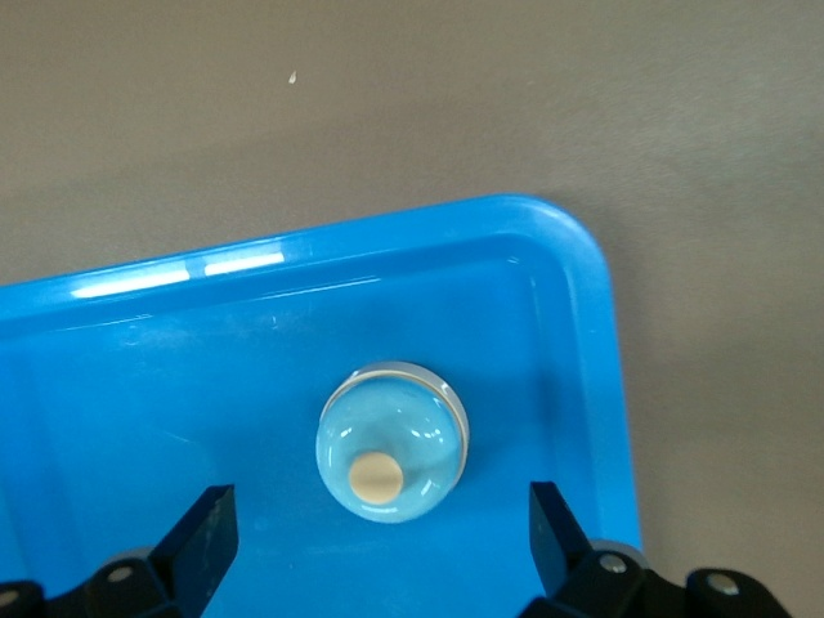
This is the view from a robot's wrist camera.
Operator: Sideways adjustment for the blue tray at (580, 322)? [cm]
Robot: About 6.9 centimeters to the right, I think.
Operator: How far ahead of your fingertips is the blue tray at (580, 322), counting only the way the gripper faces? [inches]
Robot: About 0.6 inches.
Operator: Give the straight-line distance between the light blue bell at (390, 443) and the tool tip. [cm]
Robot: It measures 2.3 centimeters.
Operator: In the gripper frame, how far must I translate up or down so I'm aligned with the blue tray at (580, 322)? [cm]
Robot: The gripper should go 5.4 centimeters up.
